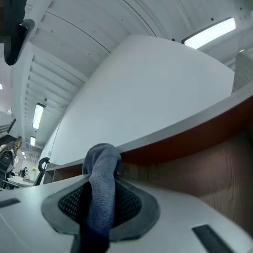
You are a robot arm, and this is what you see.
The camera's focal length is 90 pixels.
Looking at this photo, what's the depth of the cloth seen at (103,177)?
8.0 cm
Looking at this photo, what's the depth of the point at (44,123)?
201.3 cm
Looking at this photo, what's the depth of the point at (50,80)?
121.1 cm
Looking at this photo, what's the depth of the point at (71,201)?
5.0 cm
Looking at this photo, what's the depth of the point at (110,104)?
44.8 cm
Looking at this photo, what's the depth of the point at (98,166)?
8.8 cm
